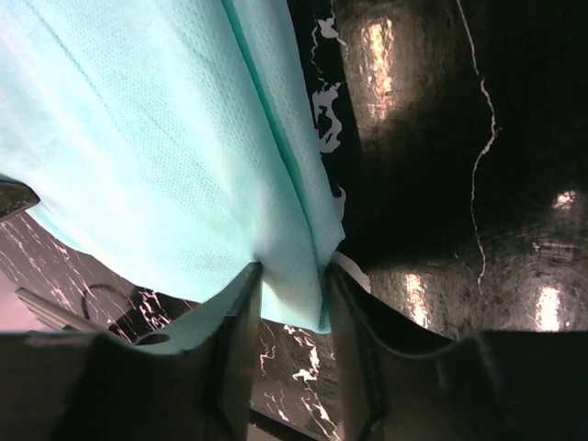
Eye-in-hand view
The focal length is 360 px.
Which is at a greater distance from the camera, the surface at x=278, y=93 or the surface at x=109, y=87?
The surface at x=109, y=87.
Range to the surface at x=441, y=234, in centimetres?
11.4 cm.
How far back from the lens is the surface at x=205, y=96, in centimetres?
9.9 cm.
Let me know the depth of the surface at x=355, y=73. (Unit: centimetres)
10.0 cm.
What's the depth to the surface at x=343, y=307, in centimetres?
11.1 cm.
What distance is the surface at x=297, y=186 from the camera at, in centimetres?
11.2 cm.
Roughly how far is the surface at x=343, y=307 from the surface at x=278, y=93 in the actual scene, in centimetres?
6.5 cm.
